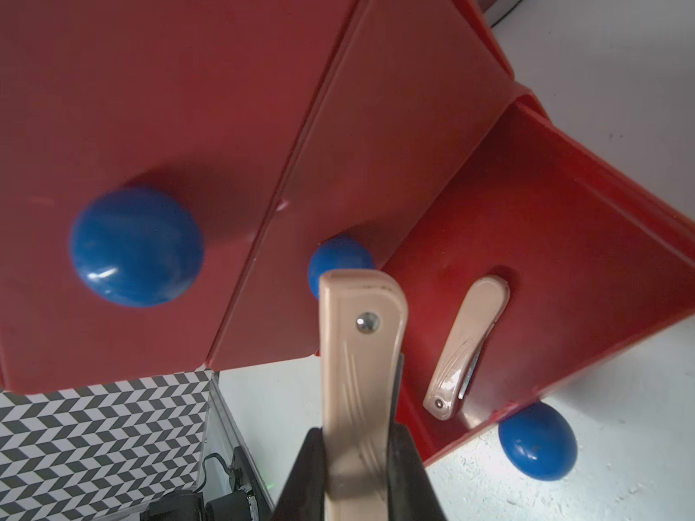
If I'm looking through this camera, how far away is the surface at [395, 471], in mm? 71 mm
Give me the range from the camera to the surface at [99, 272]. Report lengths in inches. 2.8 in
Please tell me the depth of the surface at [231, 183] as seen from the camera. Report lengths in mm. 93 mm
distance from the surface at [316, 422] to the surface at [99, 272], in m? 0.292 m
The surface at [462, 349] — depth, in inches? 7.4 in
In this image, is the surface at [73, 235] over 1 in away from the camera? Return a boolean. true
